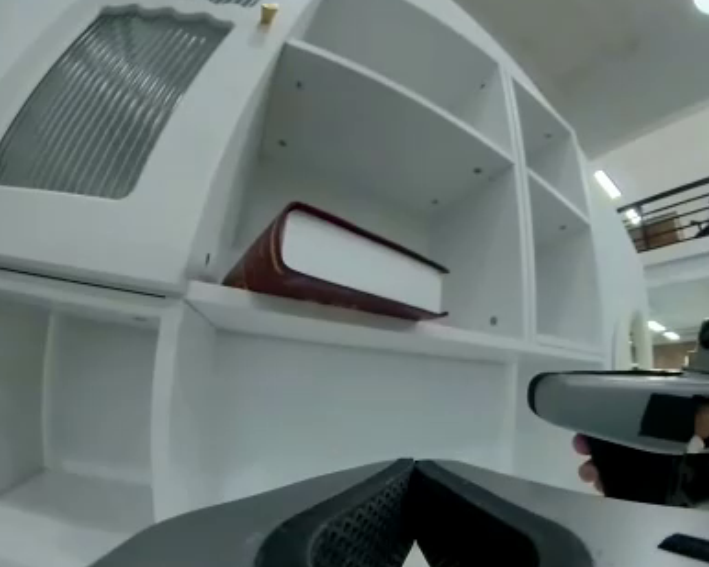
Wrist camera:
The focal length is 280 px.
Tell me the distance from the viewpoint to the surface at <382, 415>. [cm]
47.9 centimetres, roughly.
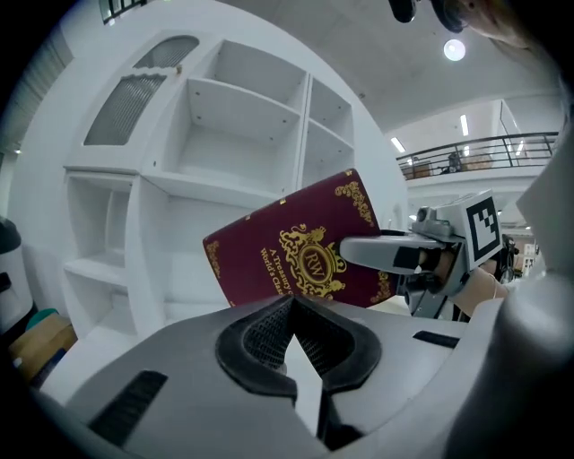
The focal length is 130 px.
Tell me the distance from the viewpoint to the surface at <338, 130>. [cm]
61.2 centimetres, roughly.
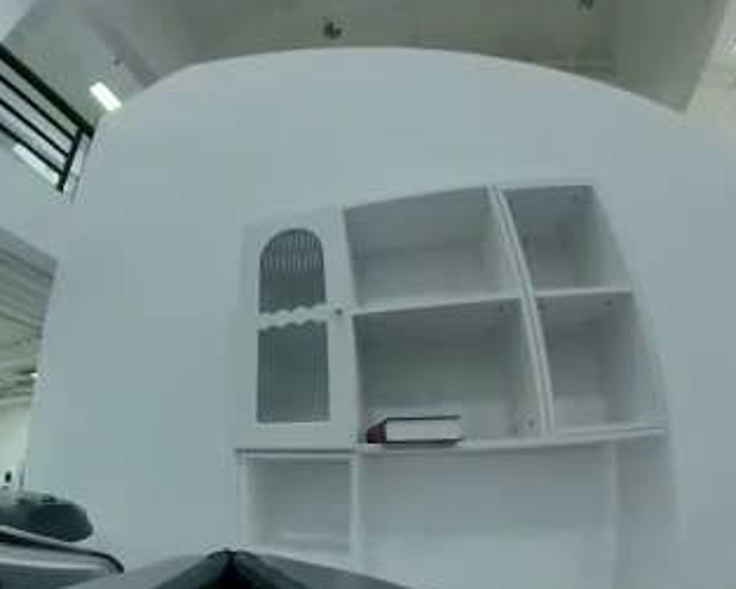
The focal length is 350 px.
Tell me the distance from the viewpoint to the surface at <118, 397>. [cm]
109.1 centimetres, roughly.
